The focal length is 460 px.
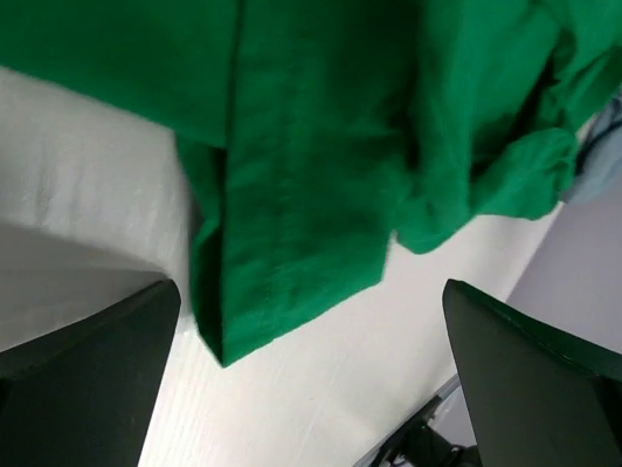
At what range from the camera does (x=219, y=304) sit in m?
0.163

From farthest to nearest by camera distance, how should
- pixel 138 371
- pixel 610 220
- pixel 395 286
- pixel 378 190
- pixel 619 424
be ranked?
pixel 610 220 > pixel 395 286 > pixel 378 190 > pixel 138 371 > pixel 619 424

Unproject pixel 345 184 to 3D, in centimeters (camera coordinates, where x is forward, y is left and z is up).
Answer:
(14.7, -1.1, 1.6)

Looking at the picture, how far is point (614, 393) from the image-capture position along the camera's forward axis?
6.4 centimetres

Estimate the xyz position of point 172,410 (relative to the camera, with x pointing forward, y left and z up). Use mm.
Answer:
(195, 59, -75)

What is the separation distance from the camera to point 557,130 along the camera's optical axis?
1.012 feet

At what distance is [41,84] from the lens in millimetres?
93

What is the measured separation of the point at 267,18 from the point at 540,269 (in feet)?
2.877

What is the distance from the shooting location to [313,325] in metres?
0.257

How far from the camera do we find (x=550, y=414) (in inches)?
3.25

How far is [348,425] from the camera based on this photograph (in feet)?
1.388

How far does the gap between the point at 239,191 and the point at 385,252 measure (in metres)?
0.059

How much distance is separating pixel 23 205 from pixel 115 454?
0.197 feet

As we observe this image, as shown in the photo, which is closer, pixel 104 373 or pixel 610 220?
pixel 104 373

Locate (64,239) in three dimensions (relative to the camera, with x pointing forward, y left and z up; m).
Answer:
(0.113, 0.061, -0.001)

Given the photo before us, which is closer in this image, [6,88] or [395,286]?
[6,88]

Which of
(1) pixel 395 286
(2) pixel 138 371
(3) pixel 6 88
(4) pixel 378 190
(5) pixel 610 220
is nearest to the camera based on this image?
(3) pixel 6 88

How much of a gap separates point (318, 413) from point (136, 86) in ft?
0.966

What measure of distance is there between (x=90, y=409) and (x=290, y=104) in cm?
9.1

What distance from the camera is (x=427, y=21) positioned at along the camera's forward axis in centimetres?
8.6

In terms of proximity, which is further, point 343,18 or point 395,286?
point 395,286

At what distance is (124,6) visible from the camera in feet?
0.310

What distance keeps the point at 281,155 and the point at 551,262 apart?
0.852 metres
